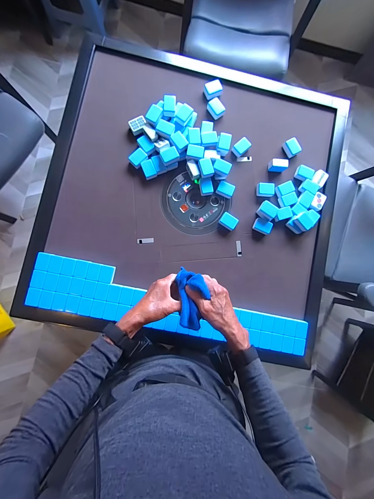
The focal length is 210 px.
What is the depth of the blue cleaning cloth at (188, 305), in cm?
47.2
